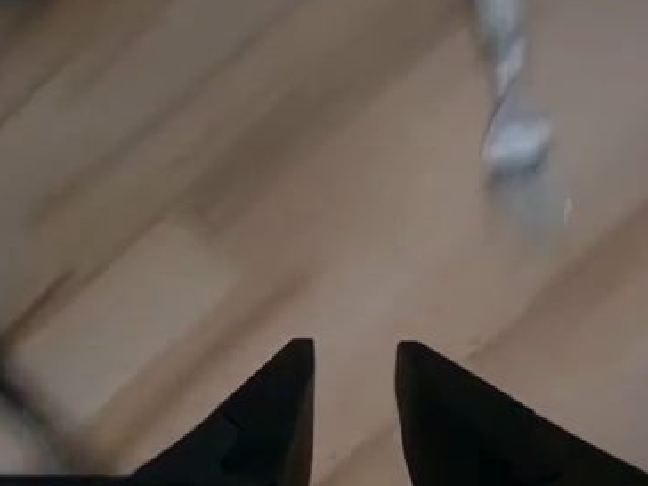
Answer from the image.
1. Work out how far the white fork seen at column 506, row 98 is from the camera's viewpoint.
[a] 1635 mm
[b] 244 mm
[c] 460 mm
[d] 867 mm
[b] 244 mm
2. How far is the point at column 405, row 356 away from the white fork seen at column 506, row 98?
[a] 355 mm
[b] 176 mm
[c] 1450 mm
[d] 718 mm
[b] 176 mm
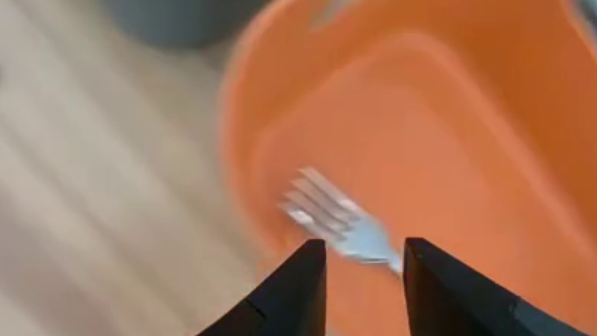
3. Work out how far the point at column 554, row 181 is from the camera's viewpoint.
[a] 278 mm
[b] 149 mm
[a] 278 mm
4. How far is the point at column 141, row 24 away from the orange bin seen at column 478, row 126?
[a] 281 mm
[b] 187 mm
[b] 187 mm
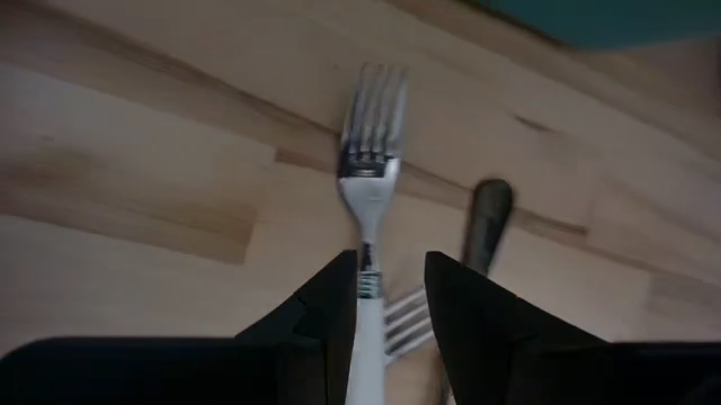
5. Work out how far the black fork seen at column 490, row 214 is from the camera's viewpoint.
[a] 902 mm
[b] 509 mm
[c] 162 mm
[d] 287 mm
[c] 162 mm
6. How far is the point at column 156, row 280 away from the black fork seen at column 490, row 214?
[a] 85 mm
[b] 54 mm
[c] 135 mm
[d] 34 mm
[c] 135 mm
